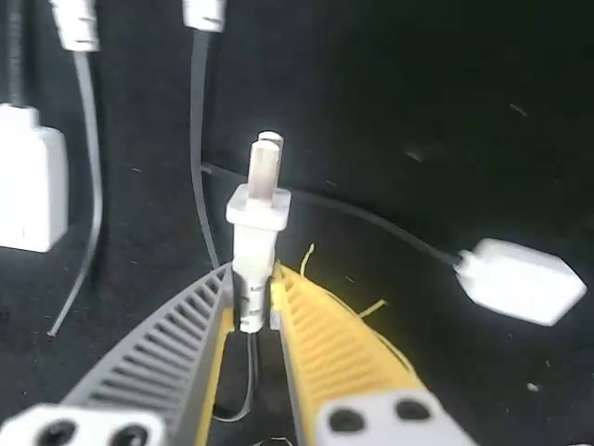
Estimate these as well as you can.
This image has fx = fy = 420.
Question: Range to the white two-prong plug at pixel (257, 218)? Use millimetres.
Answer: 113 millimetres

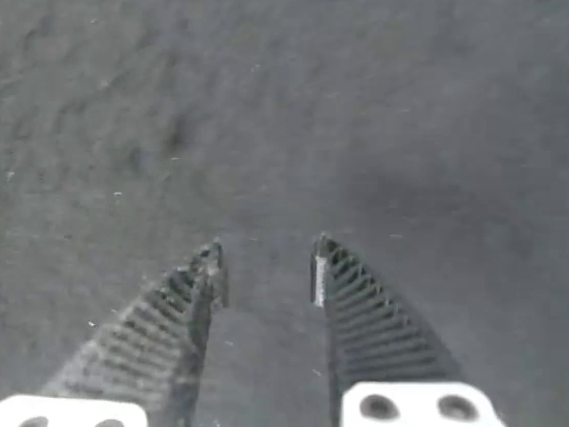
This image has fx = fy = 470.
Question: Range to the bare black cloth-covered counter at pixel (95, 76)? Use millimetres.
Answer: 172 millimetres

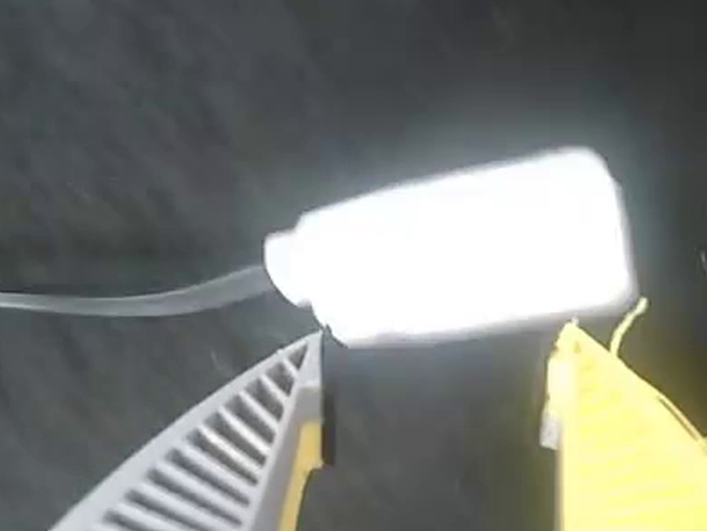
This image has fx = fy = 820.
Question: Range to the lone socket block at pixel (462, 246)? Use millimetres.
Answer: 131 millimetres

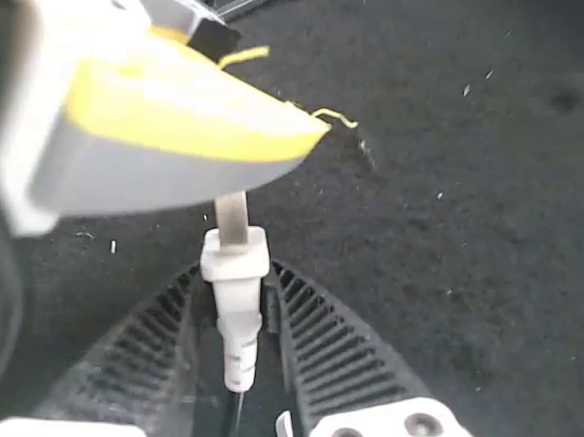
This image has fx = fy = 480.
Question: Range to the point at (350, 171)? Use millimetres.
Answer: 213 millimetres

